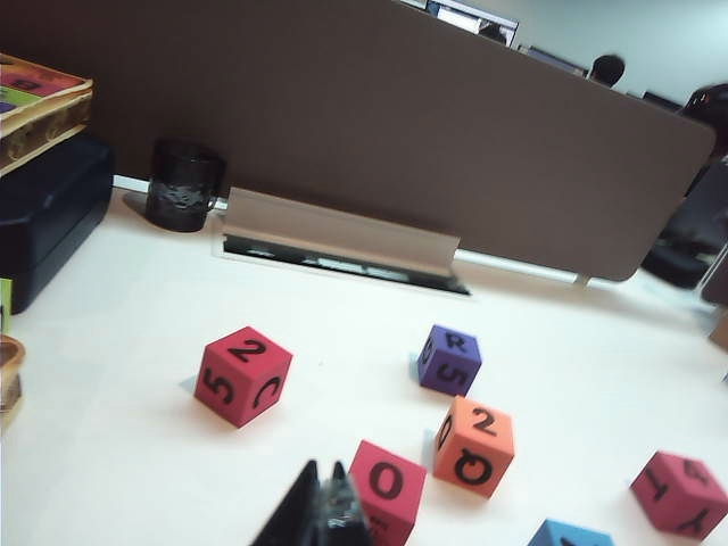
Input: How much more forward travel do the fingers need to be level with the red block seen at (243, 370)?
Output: 241 mm
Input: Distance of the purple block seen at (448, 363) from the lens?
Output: 523 mm
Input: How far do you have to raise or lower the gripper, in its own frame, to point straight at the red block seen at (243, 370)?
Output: Down by 174 mm
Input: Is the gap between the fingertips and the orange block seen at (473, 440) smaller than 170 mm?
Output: No
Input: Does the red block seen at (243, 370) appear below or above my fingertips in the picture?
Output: Above
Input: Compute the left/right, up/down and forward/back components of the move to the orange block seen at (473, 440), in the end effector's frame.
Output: Right by 86 mm, down by 234 mm and forward by 230 mm
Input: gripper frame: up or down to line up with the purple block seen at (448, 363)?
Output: Down
